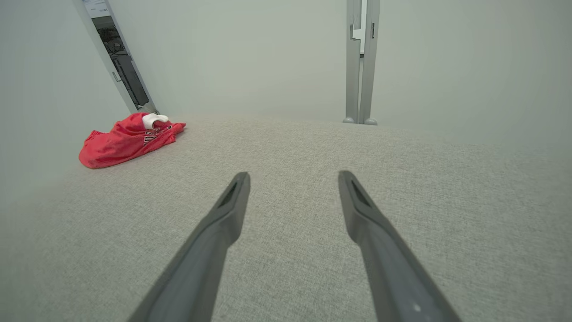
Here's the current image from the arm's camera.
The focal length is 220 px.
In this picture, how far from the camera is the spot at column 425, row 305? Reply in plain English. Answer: I'd say 2.1 inches.
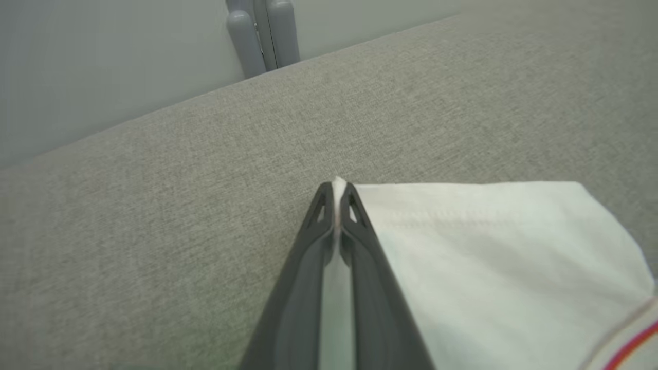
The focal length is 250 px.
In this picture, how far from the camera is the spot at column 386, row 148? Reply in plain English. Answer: I'd say 5.2 inches.
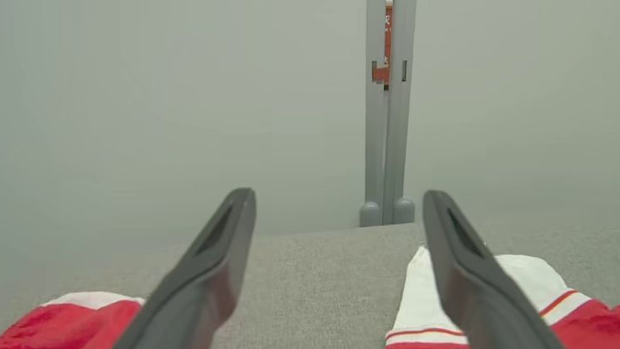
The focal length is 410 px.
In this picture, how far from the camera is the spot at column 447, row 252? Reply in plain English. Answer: I'd say 3.3 inches.
